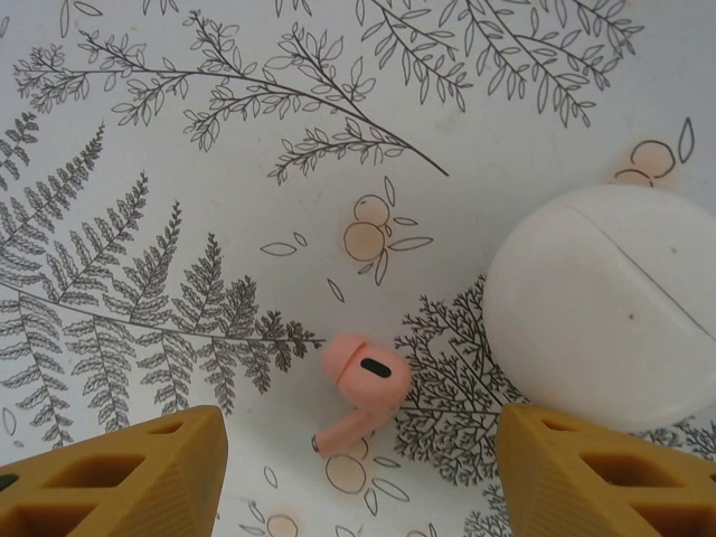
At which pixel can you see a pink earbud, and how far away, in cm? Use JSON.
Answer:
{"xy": [364, 383], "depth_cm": 9.8}

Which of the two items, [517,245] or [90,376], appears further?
[90,376]

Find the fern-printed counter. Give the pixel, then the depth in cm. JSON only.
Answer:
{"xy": [224, 168], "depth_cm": 11.4}

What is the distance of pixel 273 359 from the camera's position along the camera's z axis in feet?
0.38

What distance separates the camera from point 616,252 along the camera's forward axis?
81mm

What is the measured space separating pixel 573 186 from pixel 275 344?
0.268 feet

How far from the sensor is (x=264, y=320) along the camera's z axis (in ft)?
0.38

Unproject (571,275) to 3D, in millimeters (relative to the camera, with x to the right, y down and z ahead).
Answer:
(40, 2, 82)

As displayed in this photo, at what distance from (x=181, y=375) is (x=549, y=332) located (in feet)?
0.31

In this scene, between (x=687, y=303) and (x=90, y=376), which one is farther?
(x=90, y=376)

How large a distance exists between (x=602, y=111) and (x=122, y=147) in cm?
12.1

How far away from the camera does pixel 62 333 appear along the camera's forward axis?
0.411 feet

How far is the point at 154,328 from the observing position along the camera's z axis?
0.12m

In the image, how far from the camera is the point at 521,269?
0.09 metres

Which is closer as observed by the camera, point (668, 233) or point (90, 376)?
point (668, 233)

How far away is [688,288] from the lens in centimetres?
7.9

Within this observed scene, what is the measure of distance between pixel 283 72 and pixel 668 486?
0.11 meters

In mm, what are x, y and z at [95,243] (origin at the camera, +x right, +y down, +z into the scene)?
(-73, -7, 122)

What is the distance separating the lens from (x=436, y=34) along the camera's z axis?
10.3 cm
